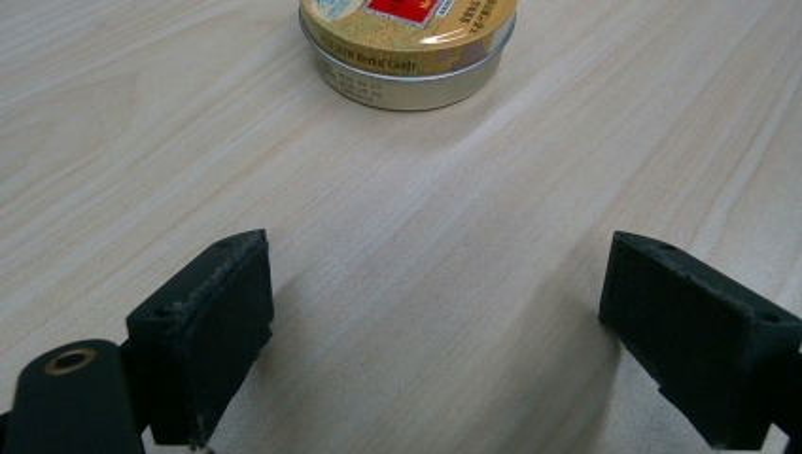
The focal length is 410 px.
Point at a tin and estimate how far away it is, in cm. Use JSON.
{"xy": [407, 48], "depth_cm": 11.4}
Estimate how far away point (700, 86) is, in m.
0.141
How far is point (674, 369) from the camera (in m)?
0.072
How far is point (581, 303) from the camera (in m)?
0.105
